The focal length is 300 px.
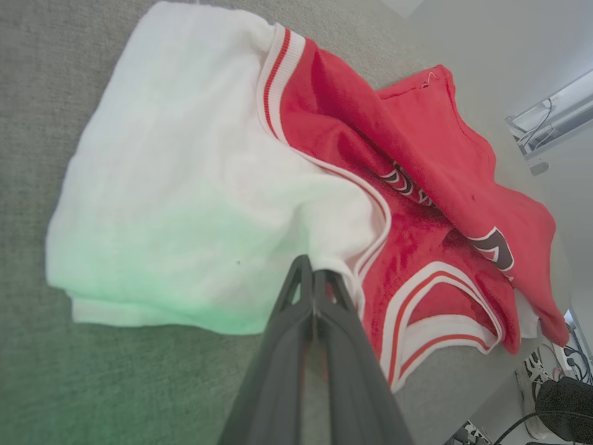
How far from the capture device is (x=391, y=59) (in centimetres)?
27.4

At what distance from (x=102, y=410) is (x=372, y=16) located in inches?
13.81

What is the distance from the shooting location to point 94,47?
0.129m

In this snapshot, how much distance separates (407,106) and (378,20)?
112mm

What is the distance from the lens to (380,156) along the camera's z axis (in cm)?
18.8

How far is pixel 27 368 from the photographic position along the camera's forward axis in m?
0.092

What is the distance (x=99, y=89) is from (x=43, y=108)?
0.071 ft

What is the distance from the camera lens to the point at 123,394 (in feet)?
0.345

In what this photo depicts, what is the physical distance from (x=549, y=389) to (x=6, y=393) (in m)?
1.151

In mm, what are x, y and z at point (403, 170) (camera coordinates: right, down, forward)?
(68, -33, 191)

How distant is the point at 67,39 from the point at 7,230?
0.271ft

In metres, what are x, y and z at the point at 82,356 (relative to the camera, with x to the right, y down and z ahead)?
(-0.069, 0.043, 0.101)

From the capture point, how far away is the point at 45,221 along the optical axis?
10.3 cm

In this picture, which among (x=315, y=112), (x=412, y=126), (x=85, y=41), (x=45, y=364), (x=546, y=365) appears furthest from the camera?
(x=546, y=365)

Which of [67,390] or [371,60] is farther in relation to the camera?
[371,60]

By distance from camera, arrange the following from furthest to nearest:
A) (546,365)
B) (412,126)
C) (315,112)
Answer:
(546,365)
(412,126)
(315,112)

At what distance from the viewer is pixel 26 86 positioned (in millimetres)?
112

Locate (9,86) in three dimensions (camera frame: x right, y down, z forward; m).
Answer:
(-0.103, -0.049, 0.109)

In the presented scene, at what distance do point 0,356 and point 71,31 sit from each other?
0.125 metres

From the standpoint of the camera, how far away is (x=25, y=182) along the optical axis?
0.103 metres

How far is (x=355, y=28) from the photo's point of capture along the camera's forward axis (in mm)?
257

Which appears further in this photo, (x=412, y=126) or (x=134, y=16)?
(x=412, y=126)
